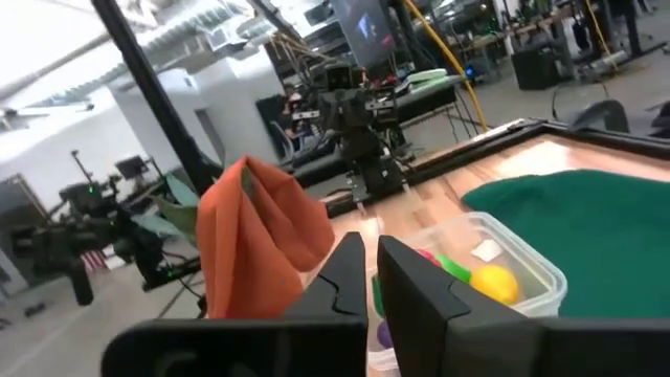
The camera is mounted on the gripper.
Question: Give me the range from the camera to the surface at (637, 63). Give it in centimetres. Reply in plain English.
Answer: The distance between the lens and the surface at (637, 63) is 357.3 cm.

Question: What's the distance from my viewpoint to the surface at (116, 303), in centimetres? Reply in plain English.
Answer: Relative to the camera, the surface at (116, 303) sits at a depth of 363.3 cm.

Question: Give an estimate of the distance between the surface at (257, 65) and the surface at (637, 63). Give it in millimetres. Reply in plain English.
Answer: The direct distance between the surface at (257, 65) and the surface at (637, 63) works out to 4474 mm.

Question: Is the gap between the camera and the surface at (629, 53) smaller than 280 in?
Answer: Yes

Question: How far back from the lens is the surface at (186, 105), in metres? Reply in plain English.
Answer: The surface at (186, 105) has a depth from the camera of 4.676 m.

